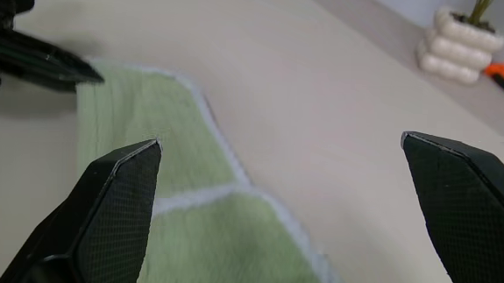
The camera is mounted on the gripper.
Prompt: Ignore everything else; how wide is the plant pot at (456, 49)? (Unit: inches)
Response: 3.8 inches

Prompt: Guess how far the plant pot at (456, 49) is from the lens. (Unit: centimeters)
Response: 48.4 centimeters

